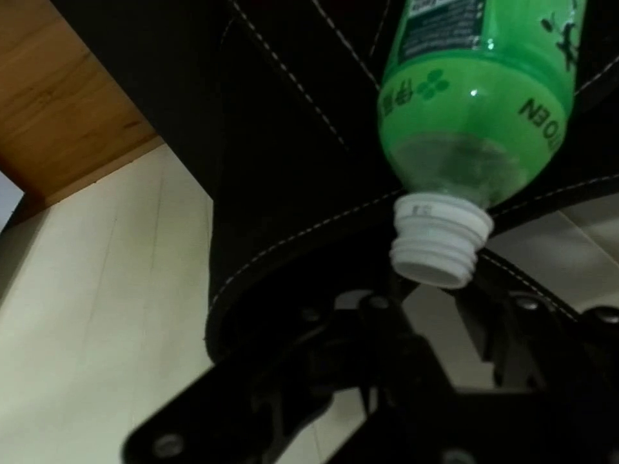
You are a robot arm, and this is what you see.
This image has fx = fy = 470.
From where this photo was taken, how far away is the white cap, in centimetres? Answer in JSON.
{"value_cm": 14.3}

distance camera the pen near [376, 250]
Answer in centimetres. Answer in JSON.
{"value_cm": null}

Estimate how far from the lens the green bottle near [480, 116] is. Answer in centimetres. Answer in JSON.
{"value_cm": 14.1}

